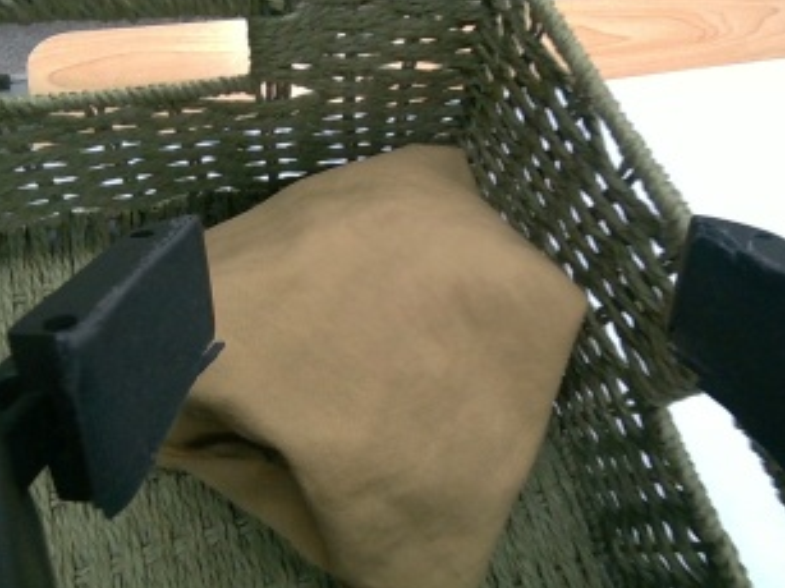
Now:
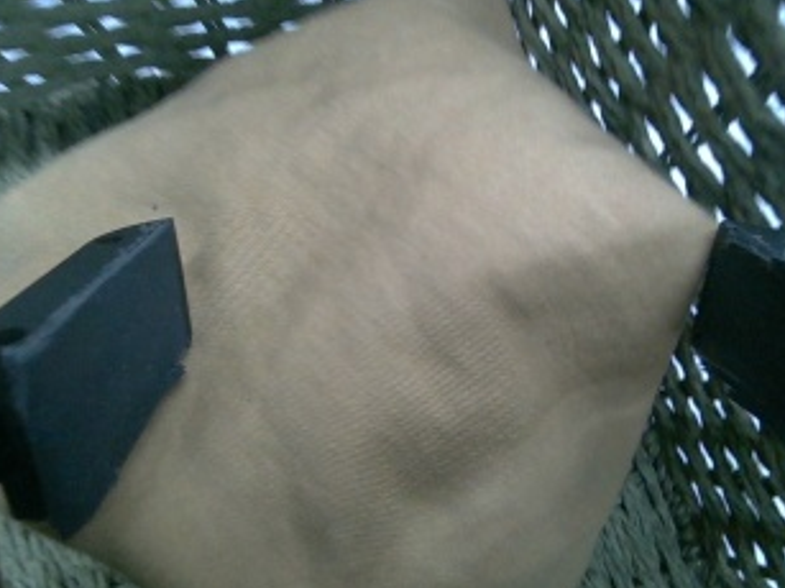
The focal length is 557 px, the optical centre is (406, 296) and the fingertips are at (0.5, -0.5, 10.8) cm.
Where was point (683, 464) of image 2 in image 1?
[591, 476]
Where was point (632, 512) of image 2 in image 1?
[554, 514]
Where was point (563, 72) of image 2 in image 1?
[503, 200]
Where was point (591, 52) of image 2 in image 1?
[517, 189]
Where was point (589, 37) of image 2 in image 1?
[515, 179]
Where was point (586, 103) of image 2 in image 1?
[517, 221]
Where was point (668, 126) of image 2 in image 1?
[558, 236]
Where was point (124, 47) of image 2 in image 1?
[212, 173]
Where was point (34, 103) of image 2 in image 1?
[146, 207]
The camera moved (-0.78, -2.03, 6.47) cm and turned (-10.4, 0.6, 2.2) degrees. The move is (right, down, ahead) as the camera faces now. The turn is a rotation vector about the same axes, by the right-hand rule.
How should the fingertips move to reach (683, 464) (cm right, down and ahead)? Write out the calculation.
Same point in image 1: (591, 476)
Lens distortion: small
Without the rotation = (591, 476) rotated by (10.4, -0.6, -2.2) degrees = (582, 362)
Disparity in y = 362 - 464 = -102 px
Pixels from centre = 362 - 296 = 66 px
Depth = (focal length × move down - pixels from centre × move ahead) / disparity = (557 × (-2.03) - 66 × 6.47) / (-102) = (-1130.71 - 427.02) / (-102) = -1557.73 / (-102) = 15.3 cm
Right of the camera = (x - centre x) × depth / focal length = (683 - 406) × 15.3 / 557 = 7.6 cm
Down from the camera = (y - centre y) × depth / focal length = (464 - 296) × 15.3 / 557 = 4.6 cm
Offset = (right, down, depth) - fingertips = (7.6, 4.6, 15.3) - (0.5, -0.5, 10.8) = (7.1, 5.1, 4.5) cm
Would the fingertips close on that exact spot? no
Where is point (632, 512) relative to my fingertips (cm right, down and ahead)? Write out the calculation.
Same point in image 1: (554, 514)
Lens distortion: small
Without the rotation = (554, 514) rotated by (10.4, -0.6, -2.2) degrees = (546, 398)
Disparity in y = 398 - 512 = -114 px
Pixels from centre = 398 - 296 = 102 px
Depth = (focal length × move down - pixels from centre × move ahead) / disparity = (557 × (-2.03) - 102 × 6.47) / (-114) = (-1130.71 - 659.94) / (-114) = -1790.65 / (-114) = 15.7 cm
Right of the camera = (x - centre x) × depth / focal length = (632 - 406) × 15.7 / 557 = 6.4 cm
Down from the camera = (y - centre y) × depth / focal length = (512 - 296) × 15.7 / 557 = 6.1 cm
Offset = (right, down, depth) - fingertips = (6.4, 6.1, 15.7) - (0.5, -0.5, 10.8) = (5.9, 6.6, 4.9) cm
Would the fingertips close on that exact spot? no
